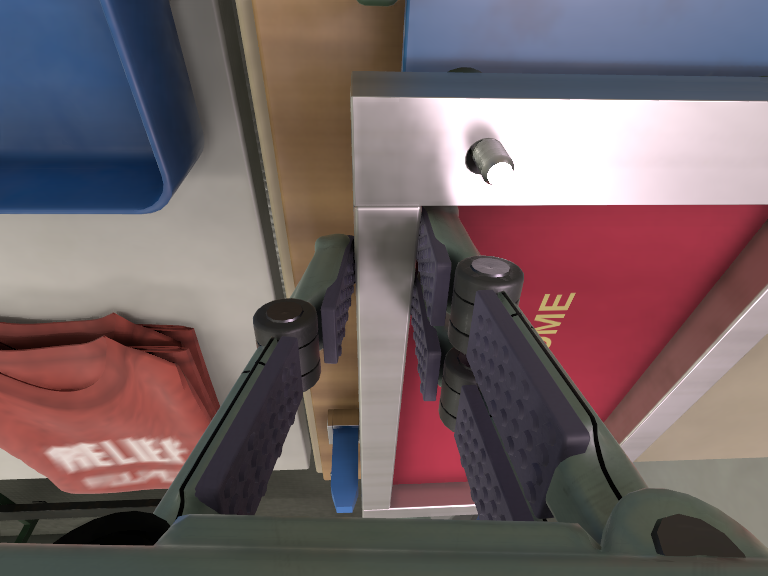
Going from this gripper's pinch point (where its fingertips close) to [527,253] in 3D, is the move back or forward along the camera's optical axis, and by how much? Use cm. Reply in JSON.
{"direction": "forward", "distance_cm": 2.3}

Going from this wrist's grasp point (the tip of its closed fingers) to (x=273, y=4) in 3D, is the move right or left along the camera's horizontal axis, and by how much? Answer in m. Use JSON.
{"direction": "left", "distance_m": 0.037}

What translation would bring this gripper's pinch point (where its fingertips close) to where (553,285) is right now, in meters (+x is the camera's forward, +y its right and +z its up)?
(0.036, 0.069, -0.001)

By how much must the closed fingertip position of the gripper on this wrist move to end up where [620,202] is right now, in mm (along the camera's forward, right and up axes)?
(-11, 70, 23)

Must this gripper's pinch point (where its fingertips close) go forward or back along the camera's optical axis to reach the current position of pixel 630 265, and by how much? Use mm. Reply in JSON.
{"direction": "forward", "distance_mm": 30}

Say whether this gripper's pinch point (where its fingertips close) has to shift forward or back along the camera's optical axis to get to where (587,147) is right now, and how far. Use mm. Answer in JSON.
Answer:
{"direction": "back", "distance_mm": 23}

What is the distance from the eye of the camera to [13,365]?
312mm

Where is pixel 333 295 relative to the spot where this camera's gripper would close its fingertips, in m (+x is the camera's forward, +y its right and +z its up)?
(-0.025, -0.013, -0.004)

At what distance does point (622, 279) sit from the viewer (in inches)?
6.52

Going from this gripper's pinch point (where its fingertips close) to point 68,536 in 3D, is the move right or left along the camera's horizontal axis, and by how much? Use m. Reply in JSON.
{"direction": "left", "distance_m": 0.037}

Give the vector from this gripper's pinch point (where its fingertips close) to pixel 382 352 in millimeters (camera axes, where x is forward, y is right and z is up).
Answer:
(33, -1, -28)

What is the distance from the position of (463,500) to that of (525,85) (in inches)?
11.08

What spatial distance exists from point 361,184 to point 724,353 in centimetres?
17.6

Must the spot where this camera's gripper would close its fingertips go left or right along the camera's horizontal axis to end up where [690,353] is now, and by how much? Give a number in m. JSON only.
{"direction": "right", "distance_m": 0.139}

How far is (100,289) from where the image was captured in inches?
11.97

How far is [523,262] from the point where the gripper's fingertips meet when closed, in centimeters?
6.0

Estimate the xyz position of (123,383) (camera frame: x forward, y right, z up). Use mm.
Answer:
(328, -210, -77)

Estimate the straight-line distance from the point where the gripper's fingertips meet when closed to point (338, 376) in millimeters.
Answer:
163

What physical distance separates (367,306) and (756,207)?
0.467 feet

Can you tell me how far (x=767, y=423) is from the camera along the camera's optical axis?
0.390 meters
